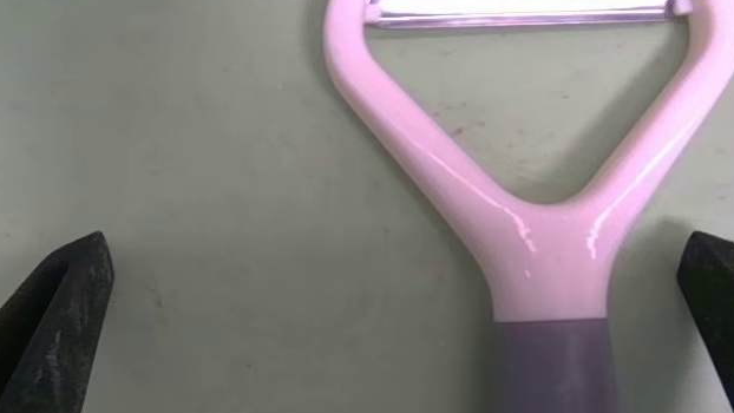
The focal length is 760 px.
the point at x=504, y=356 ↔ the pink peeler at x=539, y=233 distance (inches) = 0.7
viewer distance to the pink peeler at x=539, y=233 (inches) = 4.2
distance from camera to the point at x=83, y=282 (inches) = 4.0
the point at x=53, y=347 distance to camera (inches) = 3.5
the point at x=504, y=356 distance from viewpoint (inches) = 4.2
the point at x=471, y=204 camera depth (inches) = 4.3
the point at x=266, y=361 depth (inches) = 4.5
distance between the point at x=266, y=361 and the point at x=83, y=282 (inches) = 1.2
